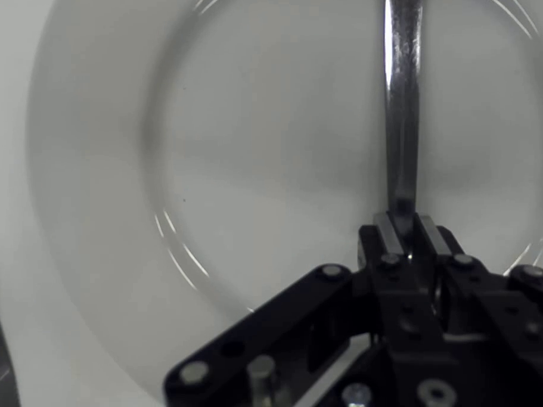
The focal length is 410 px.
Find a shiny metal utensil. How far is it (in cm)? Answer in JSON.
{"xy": [403, 96], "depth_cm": 16.9}
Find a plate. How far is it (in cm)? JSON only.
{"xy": [95, 127], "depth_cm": 17.7}
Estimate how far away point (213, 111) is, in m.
0.178
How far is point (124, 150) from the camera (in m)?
0.180
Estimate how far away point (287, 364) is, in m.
0.096
